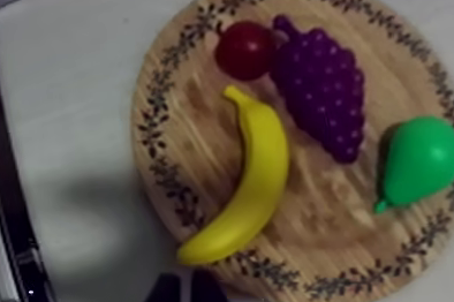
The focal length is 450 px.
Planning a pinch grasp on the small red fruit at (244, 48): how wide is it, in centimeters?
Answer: ~4.5 centimeters
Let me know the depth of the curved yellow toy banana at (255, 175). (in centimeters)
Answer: ~31.4 centimeters
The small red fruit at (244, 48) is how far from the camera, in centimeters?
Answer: ~33.3 centimeters
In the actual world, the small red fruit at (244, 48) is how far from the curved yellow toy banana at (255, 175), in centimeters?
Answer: ~10.2 centimeters
